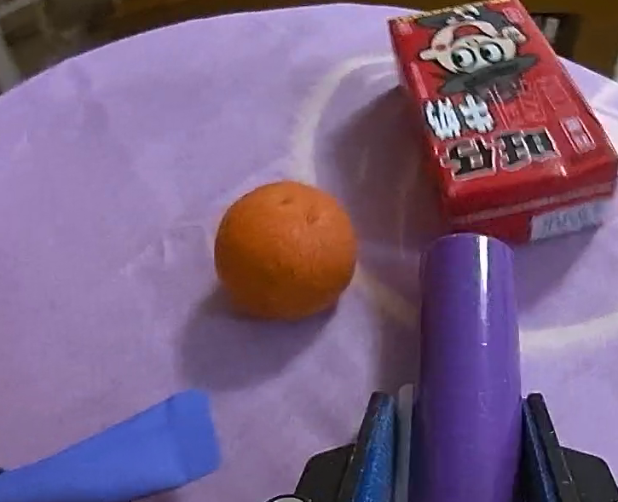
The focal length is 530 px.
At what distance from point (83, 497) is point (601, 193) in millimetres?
160

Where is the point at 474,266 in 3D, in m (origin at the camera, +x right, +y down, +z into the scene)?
(0.040, 0.004, 0.125)

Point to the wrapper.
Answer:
(123, 463)

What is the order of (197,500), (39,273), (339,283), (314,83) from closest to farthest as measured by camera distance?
(197,500) < (339,283) < (39,273) < (314,83)

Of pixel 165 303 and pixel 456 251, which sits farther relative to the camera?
pixel 165 303

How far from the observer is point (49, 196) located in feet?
0.703

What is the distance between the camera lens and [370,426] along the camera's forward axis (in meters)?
0.105

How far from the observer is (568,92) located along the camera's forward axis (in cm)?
14.8

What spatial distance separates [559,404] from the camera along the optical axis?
0.391 feet

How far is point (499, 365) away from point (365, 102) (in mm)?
129

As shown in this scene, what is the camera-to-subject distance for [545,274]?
0.471ft

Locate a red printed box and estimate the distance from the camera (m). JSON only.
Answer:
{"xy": [498, 113], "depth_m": 0.151}

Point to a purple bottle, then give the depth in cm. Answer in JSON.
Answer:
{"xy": [468, 377], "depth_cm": 10.9}

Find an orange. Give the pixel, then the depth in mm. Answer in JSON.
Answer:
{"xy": [285, 262], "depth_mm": 140}

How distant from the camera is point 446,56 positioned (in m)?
0.170

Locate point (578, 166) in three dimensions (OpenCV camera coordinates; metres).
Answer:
(0.075, -0.025, 0.135)

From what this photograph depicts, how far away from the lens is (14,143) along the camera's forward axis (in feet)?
0.826

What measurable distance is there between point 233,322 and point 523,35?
0.453 ft

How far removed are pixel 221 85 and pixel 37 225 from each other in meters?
0.102

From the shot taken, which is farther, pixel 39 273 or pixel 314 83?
pixel 314 83

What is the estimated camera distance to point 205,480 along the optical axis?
0.128 meters
